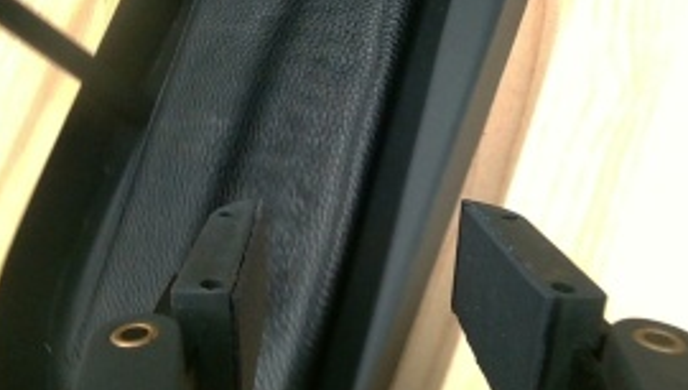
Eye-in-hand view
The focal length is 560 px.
Estimate depth: the black leather wallet located at (289, 115). Measure in centimetres. -> Looks like 19.3cm.
Estimate depth: the surface at (205, 72). Measure in centimetres. -> It's roughly 21.3cm from the lens.
Looking at this photo, what's the depth of the surface at (559, 243) in centimetres? -> About 17.1cm.
Guess how far the surface at (406, 182) is from the lens. Measure in centimetres. -> I'd estimate 18.9cm.
